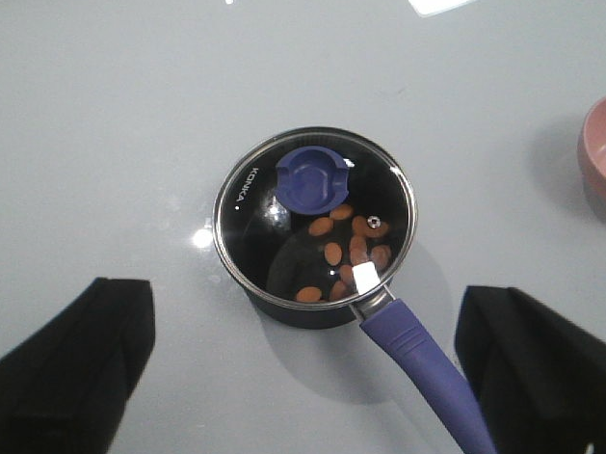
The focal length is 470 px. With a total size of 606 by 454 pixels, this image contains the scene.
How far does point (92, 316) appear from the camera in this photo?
9.6 centimetres

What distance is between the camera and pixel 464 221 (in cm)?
48.3

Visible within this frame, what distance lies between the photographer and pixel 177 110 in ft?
1.886

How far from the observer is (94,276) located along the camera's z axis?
1.592ft

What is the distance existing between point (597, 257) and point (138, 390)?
1.456ft

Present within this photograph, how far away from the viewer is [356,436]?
15.95 inches

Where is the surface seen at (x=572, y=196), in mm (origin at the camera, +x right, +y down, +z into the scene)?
(276, -32, 488)

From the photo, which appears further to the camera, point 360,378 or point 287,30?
point 287,30

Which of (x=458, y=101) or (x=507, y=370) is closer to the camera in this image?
(x=507, y=370)

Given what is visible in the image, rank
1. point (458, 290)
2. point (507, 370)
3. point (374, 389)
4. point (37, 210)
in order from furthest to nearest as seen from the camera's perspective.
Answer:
point (37, 210) → point (458, 290) → point (374, 389) → point (507, 370)

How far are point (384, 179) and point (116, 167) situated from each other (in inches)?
12.40

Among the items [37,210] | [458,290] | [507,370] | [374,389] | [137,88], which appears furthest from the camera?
[137,88]

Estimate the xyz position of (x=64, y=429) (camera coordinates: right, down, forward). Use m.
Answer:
(-0.036, 0.030, 0.073)

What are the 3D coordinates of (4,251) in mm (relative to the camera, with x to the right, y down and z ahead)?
(-312, 25, 504)

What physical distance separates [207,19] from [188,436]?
1.686 feet

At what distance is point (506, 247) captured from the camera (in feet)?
1.535

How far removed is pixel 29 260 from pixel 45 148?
0.470 feet

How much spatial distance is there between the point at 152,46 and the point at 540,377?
64.9 centimetres

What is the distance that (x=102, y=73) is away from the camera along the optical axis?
60.9cm

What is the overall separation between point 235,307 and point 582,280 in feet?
1.072

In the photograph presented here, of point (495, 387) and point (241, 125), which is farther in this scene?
point (241, 125)

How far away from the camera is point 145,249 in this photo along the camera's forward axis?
494 millimetres

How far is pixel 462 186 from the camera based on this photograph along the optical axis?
0.501 m
